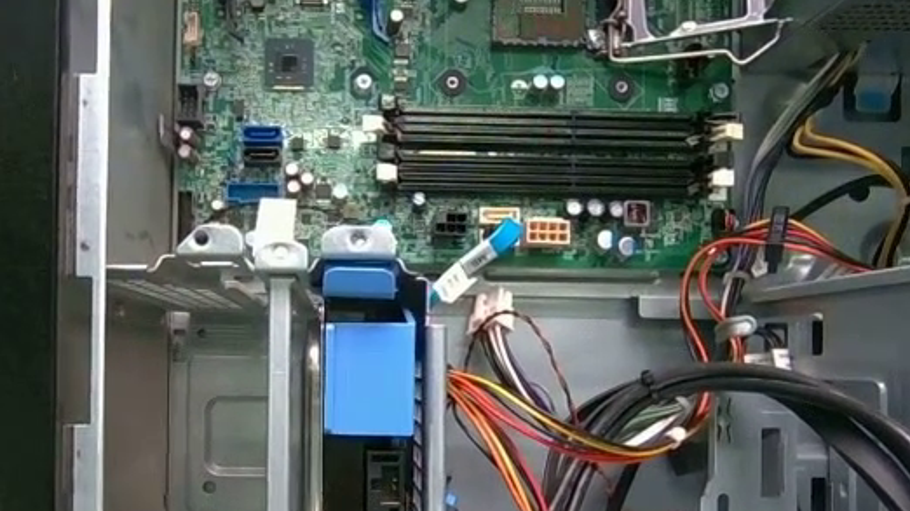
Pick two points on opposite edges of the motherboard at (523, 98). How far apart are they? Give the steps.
Physical size ≈ 24.2 cm
Edges: (176, 98), (731, 98)
Apparent size = 731 − 176 = 555 px
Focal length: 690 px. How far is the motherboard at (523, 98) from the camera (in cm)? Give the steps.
Depth = focal length × physical size / apparent size = 690 × 24.2 / 555 = 30.1 cm
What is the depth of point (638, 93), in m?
0.30
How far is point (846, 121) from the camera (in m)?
0.31
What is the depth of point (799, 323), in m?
0.26
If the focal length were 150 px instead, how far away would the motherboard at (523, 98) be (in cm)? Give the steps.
Depth = focal length × physical size / apparent size = 150 × 24.2 / 555 = 6.5 cm
